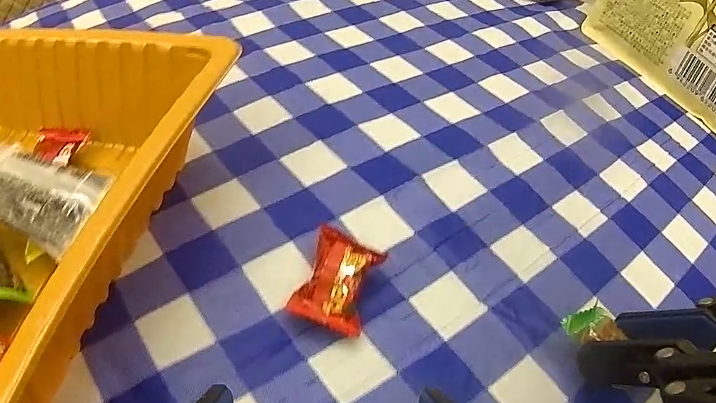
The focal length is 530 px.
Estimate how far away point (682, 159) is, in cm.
31.7
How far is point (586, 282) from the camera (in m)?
0.246
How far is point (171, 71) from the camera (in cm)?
25.9
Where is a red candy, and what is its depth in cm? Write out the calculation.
Location: (337, 280)
Edge pixels: (319, 326), (357, 241)
Size in pixels = √((357 − 319)² + (326 − 241)²) = 93 px
Actual size ≈ 4.2 cm
Depth = focal length × actual size ÷ size in pixels = 530 × 4.2 ÷ 93 = 23.9 cm
